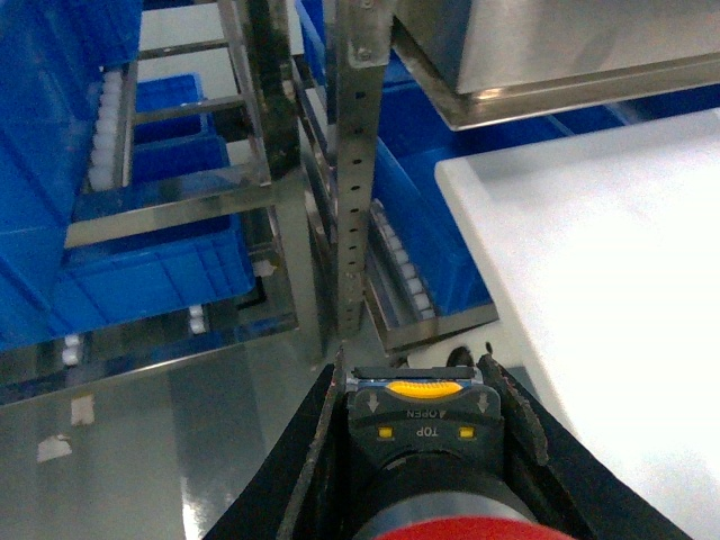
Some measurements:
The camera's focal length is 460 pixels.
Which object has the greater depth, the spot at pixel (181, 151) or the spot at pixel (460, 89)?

the spot at pixel (181, 151)

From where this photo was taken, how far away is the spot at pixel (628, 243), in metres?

0.407 meters

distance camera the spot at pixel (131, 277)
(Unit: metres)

0.756 meters

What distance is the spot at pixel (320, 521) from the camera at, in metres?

0.070 meters

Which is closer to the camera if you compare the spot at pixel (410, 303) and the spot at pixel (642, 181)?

the spot at pixel (642, 181)

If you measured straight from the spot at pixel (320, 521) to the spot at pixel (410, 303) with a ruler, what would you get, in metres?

0.728 meters

